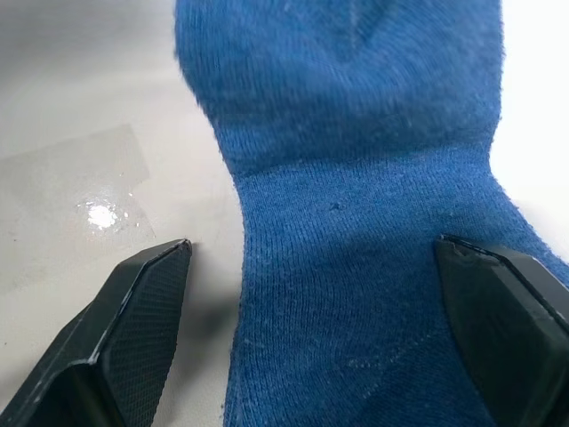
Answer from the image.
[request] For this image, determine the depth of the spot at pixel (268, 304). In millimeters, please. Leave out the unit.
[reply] 88
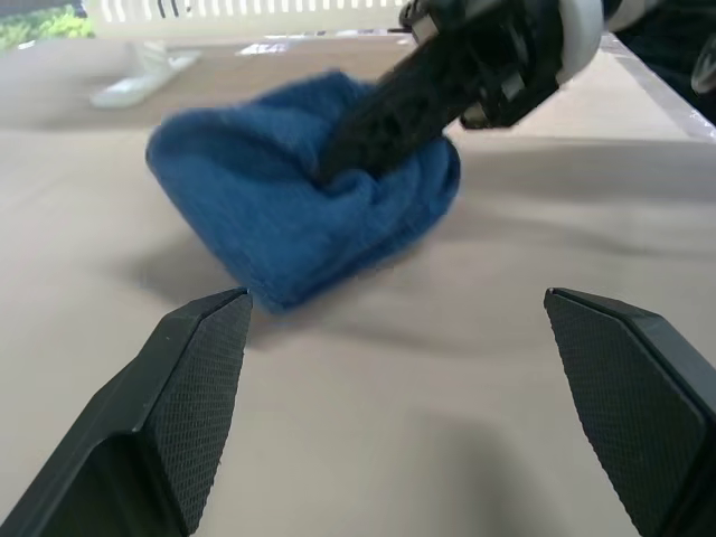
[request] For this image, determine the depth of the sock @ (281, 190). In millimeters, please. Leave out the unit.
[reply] 152
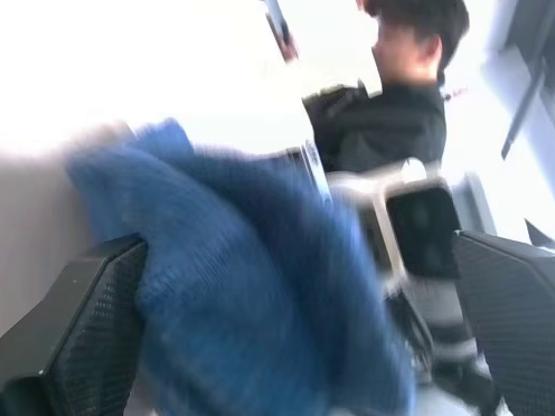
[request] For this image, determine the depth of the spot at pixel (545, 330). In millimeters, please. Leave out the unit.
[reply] 68
